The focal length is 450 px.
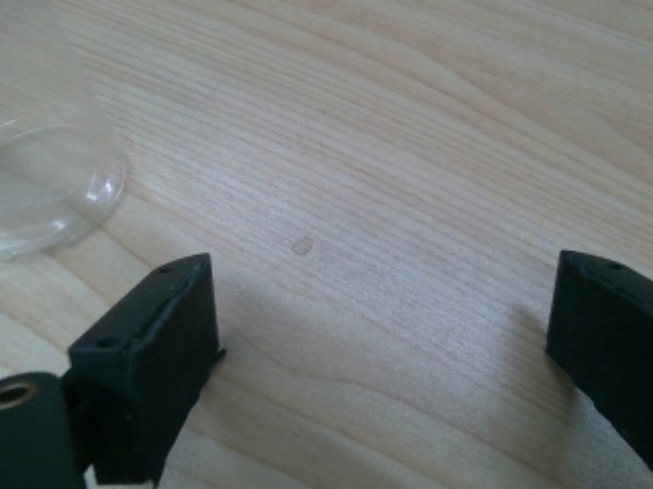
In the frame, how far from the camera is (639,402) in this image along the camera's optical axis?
6.4 centimetres

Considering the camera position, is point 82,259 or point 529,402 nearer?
point 529,402

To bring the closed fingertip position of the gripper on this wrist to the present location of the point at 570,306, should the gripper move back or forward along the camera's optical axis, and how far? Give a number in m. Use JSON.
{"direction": "back", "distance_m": 0.033}

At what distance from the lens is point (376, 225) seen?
11.8cm

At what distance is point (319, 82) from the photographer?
0.477 feet

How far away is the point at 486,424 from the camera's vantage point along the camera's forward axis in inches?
3.66

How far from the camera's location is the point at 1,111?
0.471 ft

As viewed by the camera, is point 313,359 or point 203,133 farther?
point 203,133

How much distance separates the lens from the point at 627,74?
142 millimetres

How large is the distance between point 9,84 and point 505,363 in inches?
6.83

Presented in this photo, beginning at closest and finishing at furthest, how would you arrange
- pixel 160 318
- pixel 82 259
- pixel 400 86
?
1. pixel 160 318
2. pixel 82 259
3. pixel 400 86

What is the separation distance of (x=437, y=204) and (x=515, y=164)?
1.09 inches

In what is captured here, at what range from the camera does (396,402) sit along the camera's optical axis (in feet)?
0.315

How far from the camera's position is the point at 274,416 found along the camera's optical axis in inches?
3.77

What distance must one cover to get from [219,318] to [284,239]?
26 millimetres

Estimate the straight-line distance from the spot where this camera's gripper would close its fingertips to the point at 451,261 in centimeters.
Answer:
1.9

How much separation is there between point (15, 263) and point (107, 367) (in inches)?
3.06

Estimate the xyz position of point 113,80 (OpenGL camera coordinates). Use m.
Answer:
(-0.071, 0.055, -0.149)

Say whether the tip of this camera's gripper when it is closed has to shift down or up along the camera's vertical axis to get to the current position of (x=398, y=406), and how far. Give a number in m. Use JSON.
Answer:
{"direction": "down", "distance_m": 0.029}

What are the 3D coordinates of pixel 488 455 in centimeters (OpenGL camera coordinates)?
(3.4, -4.4, -9.0)

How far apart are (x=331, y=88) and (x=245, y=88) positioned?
2.8cm

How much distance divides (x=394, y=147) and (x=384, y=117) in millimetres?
12

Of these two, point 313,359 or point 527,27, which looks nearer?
point 313,359

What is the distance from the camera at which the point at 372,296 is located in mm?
108

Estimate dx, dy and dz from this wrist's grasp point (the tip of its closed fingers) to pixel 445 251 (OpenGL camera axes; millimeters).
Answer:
(18, 5, -2)

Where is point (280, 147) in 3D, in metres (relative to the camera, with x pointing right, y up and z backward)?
(-0.013, 0.029, -0.132)

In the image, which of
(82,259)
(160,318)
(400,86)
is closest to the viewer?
(160,318)
